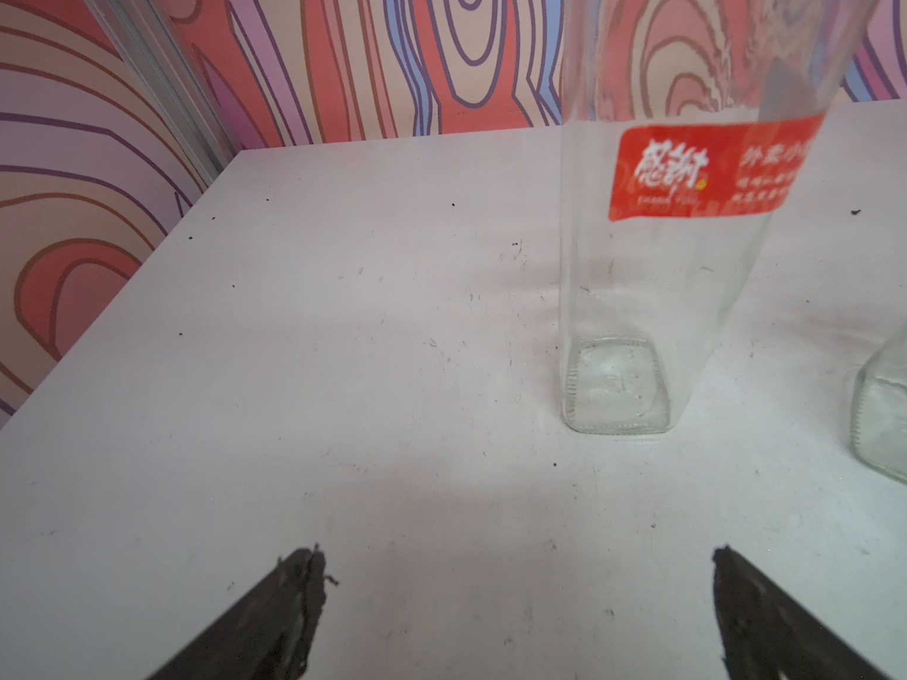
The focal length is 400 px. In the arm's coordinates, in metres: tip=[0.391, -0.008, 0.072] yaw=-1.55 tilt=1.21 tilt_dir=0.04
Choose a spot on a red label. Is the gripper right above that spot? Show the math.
Red label: at (690, 170)
Where the gripper would land: (520, 624)
Error right in the picture ≈ 0.043 m
Error up in the picture ≈ 0.057 m
Picture right, in the arm's axes = (cos(yaw), sin(yaw)) = (cos(-1.55), sin(-1.55)) = (0.021, -1.000)
Picture up, in the arm's axes = (-sin(yaw), cos(yaw)) = (1.000, 0.021)
Move = error right × picture right + error up × picture up = 0.043 × (0.021, -1.000) + 0.057 × (1.000, 0.021) = (0.058, -0.042) m
Goal = tip + move = (0.391, -0.008) + (0.058, -0.042) = (0.449, -0.050) m
Distance to move = √(0.058² + (-0.042)²) = 0.072 m
Lined up (within 0.02 m)? 0.072 ≥ 0.02, so no
